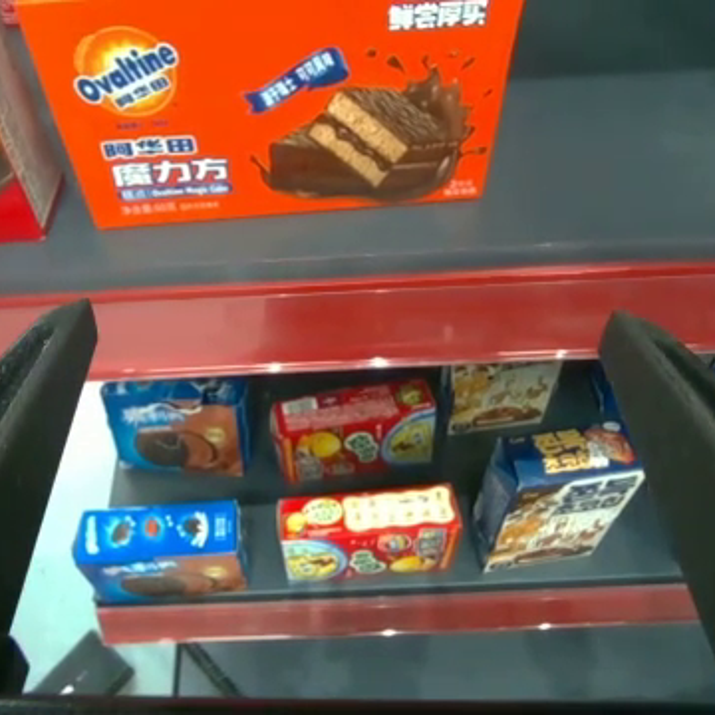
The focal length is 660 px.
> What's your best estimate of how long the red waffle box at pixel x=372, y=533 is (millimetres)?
144
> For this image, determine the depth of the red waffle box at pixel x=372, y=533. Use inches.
21.0
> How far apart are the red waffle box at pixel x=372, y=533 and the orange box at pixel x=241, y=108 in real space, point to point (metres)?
0.383
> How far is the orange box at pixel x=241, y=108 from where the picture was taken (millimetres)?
237
